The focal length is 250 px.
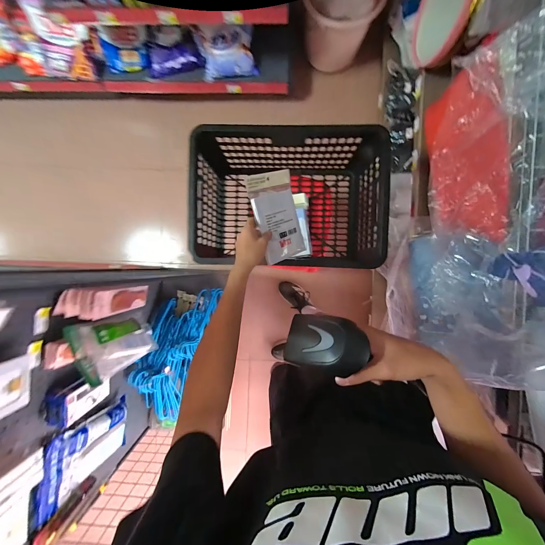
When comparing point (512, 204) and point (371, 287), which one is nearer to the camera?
point (512, 204)

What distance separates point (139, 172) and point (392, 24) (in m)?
1.97

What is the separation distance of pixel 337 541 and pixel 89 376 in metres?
0.65

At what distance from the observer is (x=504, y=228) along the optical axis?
18.68 inches

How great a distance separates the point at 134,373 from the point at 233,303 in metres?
0.83

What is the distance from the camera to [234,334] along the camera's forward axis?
0.43m

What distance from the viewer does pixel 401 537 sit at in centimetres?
19.4

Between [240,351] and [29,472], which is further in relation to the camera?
[240,351]

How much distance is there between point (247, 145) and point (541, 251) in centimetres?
66.1

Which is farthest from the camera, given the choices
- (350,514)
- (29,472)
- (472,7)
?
(472,7)

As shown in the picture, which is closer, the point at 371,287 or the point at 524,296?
the point at 524,296

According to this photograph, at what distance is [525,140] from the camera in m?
0.46

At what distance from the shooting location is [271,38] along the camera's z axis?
1.11 meters

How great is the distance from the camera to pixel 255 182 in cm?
54.7

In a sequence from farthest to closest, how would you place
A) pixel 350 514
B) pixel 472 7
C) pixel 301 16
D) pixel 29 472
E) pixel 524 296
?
pixel 301 16 → pixel 472 7 → pixel 29 472 → pixel 524 296 → pixel 350 514

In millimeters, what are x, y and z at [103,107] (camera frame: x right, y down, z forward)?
(-1232, -1198, 1833)

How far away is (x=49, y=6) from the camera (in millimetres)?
889

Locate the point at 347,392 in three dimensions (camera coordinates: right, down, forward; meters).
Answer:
(0.132, 0.212, 0.447)

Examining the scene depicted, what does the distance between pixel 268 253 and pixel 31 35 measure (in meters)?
1.58

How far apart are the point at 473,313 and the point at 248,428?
4.108ft

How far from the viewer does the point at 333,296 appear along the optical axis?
1.33 m

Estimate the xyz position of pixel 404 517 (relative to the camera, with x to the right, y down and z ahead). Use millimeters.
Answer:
(109, 203, 208)

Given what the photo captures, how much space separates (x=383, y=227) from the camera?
617mm
